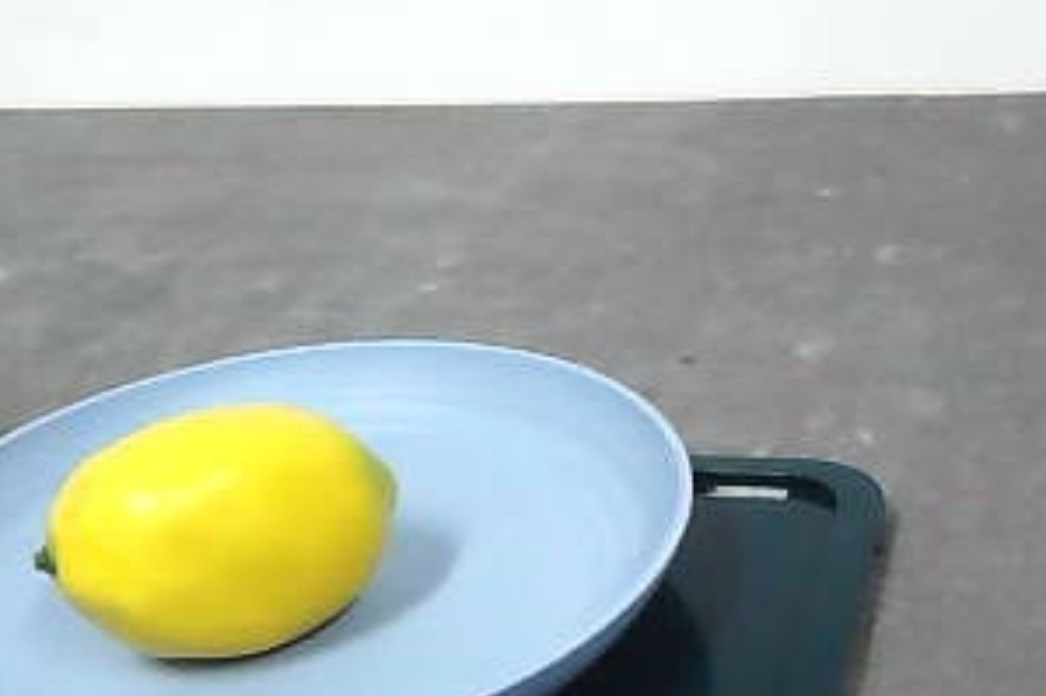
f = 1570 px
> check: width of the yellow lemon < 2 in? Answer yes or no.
No
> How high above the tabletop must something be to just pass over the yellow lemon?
About 2.4 in
